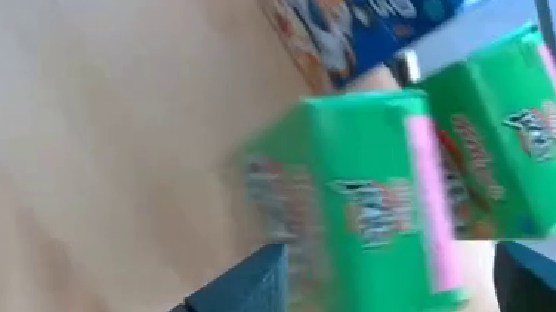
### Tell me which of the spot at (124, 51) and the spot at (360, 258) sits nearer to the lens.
the spot at (360, 258)

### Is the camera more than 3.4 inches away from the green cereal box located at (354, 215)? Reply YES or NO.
YES

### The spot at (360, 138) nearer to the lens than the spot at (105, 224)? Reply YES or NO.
YES

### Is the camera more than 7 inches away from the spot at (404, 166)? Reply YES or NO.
NO

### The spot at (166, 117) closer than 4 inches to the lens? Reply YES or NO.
NO

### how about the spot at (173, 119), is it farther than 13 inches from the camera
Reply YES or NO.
NO

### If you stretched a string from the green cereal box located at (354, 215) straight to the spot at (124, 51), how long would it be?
6.3 inches

